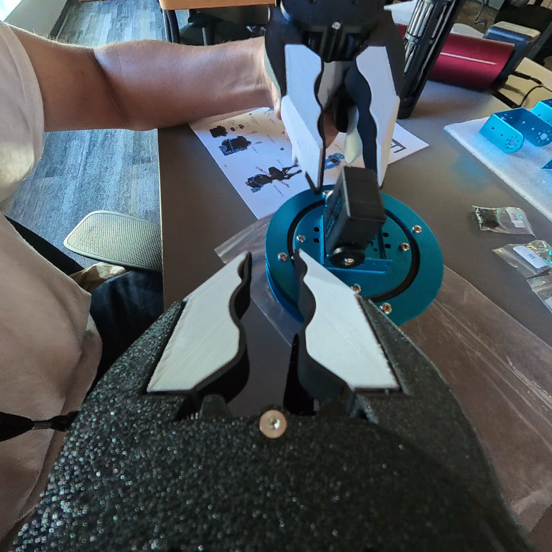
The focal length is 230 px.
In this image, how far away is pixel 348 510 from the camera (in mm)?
40

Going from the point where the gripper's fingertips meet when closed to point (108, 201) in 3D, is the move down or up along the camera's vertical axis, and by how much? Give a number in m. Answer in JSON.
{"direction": "up", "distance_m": 0.409}

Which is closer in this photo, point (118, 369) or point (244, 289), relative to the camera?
point (118, 369)

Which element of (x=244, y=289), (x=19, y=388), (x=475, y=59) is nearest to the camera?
(x=244, y=289)

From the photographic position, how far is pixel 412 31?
0.987ft

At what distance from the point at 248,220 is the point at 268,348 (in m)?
0.146

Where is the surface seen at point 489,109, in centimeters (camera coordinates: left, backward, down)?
(-36.0, -39.1, -28.2)

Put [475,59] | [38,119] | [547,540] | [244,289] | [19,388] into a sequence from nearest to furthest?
1. [244,289]
2. [547,540]
3. [19,388]
4. [38,119]
5. [475,59]

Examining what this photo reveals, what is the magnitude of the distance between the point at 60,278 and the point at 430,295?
0.386 m

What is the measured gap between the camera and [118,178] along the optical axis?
1.405 m

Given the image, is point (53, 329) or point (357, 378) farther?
point (53, 329)

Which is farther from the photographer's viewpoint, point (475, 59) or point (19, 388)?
point (475, 59)

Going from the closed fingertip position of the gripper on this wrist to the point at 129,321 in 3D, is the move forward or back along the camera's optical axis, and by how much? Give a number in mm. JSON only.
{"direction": "forward", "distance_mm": 222}

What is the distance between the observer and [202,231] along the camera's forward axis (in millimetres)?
261

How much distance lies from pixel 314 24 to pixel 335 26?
15 mm

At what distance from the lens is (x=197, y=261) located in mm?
243

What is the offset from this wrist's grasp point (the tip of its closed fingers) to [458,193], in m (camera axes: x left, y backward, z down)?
(-0.232, -0.141, -0.089)

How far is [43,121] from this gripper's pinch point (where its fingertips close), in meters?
0.322

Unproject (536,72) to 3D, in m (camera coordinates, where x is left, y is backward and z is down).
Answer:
(-0.513, -0.456, -0.401)

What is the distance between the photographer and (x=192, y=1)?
2.273 feet

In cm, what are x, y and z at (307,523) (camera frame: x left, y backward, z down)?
(-0.5, -3.9, 4.1)

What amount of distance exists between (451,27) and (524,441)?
0.451 meters

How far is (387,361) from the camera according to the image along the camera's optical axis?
6.9 cm

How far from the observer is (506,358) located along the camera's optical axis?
0.196 metres

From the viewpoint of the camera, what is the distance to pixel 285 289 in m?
0.145

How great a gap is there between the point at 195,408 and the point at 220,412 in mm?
12

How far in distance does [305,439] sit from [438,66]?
0.611m
